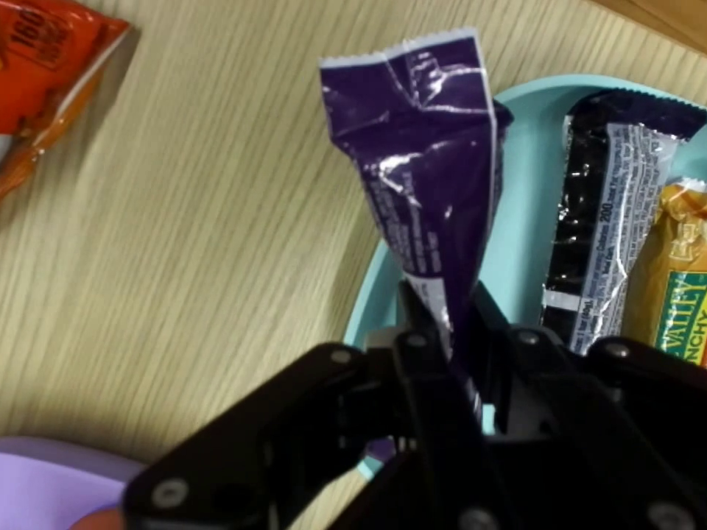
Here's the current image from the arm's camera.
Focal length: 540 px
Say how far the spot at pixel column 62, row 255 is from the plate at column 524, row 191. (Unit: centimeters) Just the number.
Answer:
19.2
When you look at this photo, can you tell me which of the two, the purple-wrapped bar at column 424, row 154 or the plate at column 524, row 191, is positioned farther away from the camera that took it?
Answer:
plate
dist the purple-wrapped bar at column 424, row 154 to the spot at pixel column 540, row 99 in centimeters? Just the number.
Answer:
10.2
